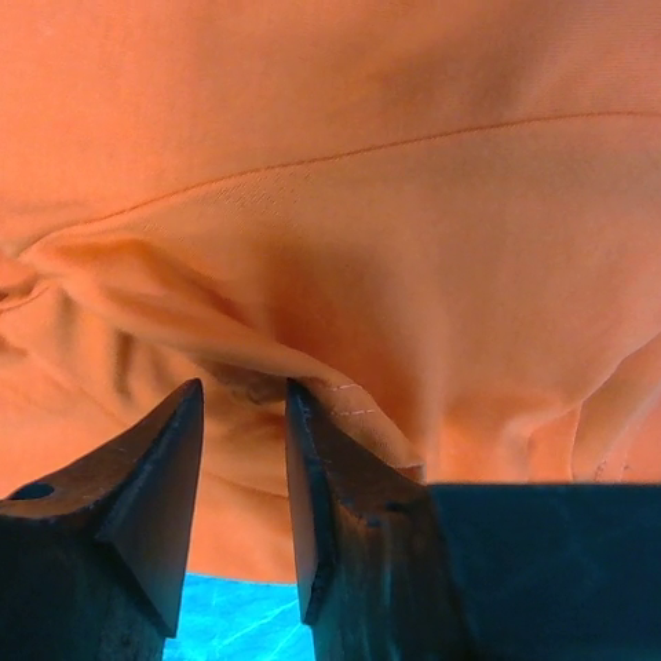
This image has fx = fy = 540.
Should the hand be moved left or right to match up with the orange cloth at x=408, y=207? right
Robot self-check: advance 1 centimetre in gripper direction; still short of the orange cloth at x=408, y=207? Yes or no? yes
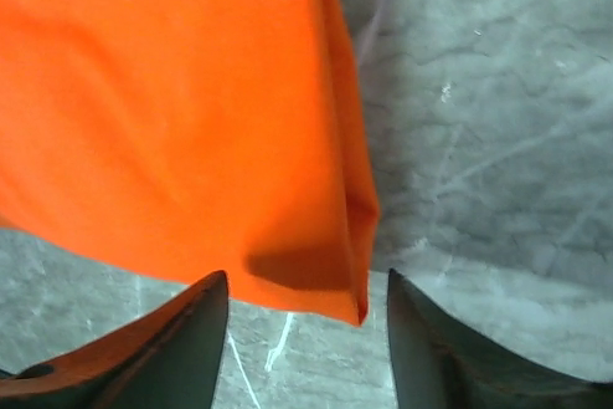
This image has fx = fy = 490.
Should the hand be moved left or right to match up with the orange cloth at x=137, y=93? left
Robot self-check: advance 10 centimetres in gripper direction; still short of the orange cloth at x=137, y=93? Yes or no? no
